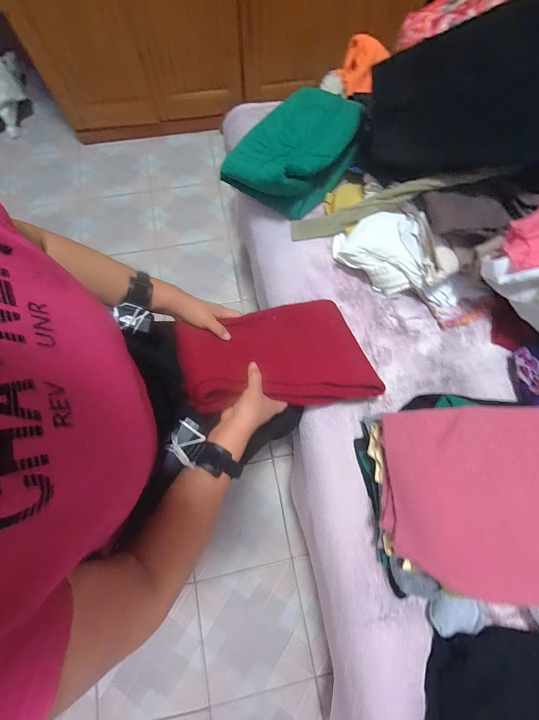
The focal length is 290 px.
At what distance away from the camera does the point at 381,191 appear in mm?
592

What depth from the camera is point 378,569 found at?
0.505 m

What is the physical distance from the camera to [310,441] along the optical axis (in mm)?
589

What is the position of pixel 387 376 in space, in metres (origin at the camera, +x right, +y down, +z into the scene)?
(0.237, 0.034, 0.592)

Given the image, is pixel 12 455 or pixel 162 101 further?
pixel 162 101

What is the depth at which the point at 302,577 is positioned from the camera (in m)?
0.867

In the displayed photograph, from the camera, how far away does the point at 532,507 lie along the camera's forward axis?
1.264ft

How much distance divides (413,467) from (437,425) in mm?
75

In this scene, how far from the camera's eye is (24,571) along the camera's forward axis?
172 mm

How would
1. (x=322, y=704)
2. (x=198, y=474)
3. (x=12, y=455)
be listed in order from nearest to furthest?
(x=12, y=455) → (x=198, y=474) → (x=322, y=704)

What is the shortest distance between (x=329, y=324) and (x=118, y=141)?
1404 mm

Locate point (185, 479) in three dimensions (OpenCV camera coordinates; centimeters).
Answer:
(-10.6, 15.2, 37.5)

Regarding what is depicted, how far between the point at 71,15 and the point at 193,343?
1439 mm

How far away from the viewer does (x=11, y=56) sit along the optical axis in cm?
145.2

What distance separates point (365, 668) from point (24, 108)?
229.5 cm

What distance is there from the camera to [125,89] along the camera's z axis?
1.220m

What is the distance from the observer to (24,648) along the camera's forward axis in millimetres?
176

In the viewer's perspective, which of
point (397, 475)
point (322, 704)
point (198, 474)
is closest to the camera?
point (198, 474)

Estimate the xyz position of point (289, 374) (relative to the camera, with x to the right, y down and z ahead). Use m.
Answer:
(0.035, 0.025, 0.510)

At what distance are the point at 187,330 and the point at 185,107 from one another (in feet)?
4.114

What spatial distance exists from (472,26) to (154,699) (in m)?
1.591

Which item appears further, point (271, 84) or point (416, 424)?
point (271, 84)

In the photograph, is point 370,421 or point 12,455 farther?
point 370,421
